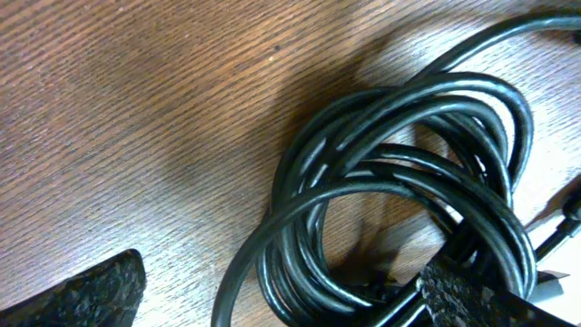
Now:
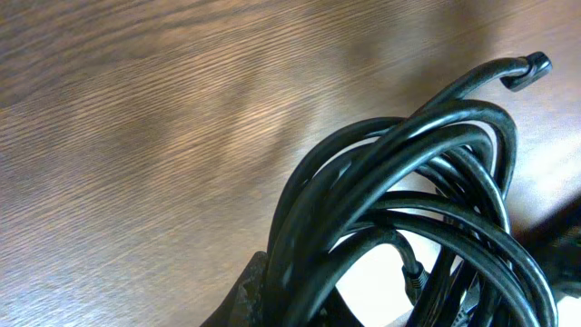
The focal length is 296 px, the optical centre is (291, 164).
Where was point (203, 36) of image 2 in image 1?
out of view
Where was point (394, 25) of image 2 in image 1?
out of view
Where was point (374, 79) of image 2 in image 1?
out of view
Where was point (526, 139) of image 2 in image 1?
out of view
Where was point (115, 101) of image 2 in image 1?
out of view
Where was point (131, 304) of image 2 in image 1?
[201, 308]
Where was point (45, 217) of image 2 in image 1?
[50, 191]
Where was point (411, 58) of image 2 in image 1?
out of view
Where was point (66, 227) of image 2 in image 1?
[85, 205]
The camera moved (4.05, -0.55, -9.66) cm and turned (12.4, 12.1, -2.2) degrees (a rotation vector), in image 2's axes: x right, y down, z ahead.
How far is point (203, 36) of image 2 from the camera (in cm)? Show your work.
Same point in image 1: out of view, so can't triangulate
Estimated depth ≈ 19.3 cm
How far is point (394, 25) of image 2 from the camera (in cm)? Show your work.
Same point in image 1: out of view, so can't triangulate
Estimated depth ≈ 23.7 cm
